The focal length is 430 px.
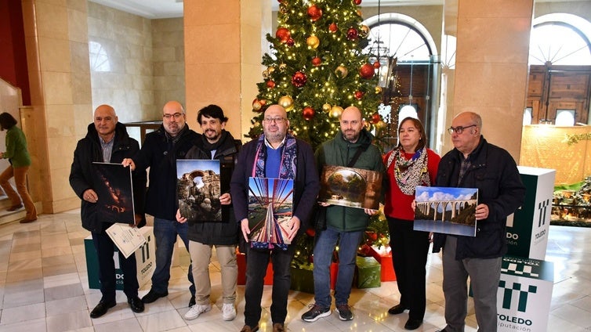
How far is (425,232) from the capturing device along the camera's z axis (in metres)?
3.29

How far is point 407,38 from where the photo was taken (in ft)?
38.4

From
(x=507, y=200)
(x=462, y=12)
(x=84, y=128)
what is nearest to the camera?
(x=507, y=200)

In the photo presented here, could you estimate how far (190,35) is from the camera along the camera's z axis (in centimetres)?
566

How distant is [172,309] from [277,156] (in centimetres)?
182

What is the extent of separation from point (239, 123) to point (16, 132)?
3.67 metres

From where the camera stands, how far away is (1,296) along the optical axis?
4168 millimetres

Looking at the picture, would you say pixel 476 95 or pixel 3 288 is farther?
pixel 476 95

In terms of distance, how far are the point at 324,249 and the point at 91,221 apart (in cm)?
188

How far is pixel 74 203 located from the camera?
795 centimetres

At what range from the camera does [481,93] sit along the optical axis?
515cm

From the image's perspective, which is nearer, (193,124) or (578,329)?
(578,329)

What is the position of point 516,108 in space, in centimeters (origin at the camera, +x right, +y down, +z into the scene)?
(265, -69, 510)

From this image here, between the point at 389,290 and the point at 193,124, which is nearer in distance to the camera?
the point at 389,290

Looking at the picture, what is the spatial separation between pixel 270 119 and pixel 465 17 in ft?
11.0

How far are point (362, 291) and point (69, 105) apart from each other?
250 inches

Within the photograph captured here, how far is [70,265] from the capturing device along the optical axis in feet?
16.4

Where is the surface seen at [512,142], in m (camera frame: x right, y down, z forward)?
(2.62, -0.28, 5.16)

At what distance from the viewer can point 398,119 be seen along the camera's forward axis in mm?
12070

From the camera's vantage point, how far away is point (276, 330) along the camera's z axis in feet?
10.8

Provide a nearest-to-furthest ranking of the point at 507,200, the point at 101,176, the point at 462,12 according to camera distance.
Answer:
the point at 507,200
the point at 101,176
the point at 462,12

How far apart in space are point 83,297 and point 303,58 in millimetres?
3116

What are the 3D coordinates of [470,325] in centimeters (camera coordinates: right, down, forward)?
(144, 131, 351)
